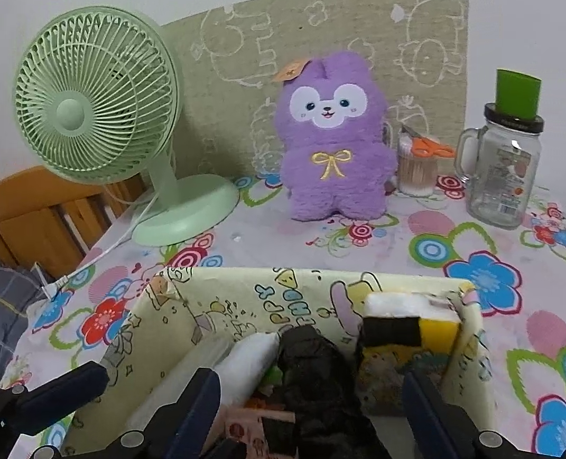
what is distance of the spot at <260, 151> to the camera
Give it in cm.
~51.5 centimeters.
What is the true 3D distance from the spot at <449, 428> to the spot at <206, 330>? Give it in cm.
~18.9 centimeters.
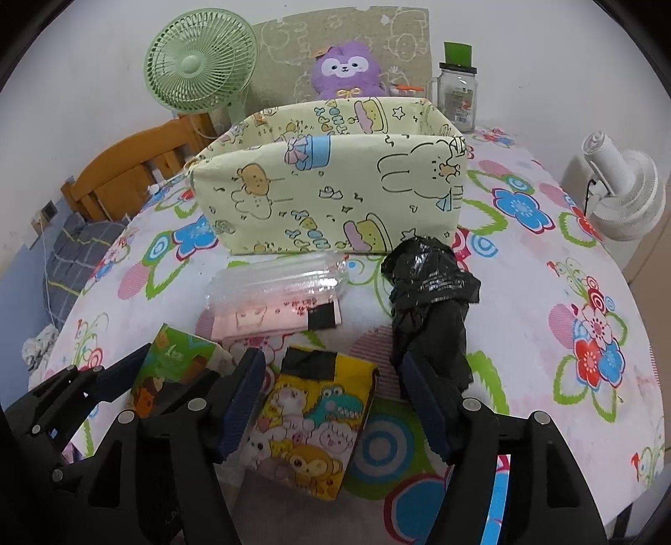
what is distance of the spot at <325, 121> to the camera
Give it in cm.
~24.2 centimeters.
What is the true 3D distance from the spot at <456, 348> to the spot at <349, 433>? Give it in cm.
~6.6 centimeters.
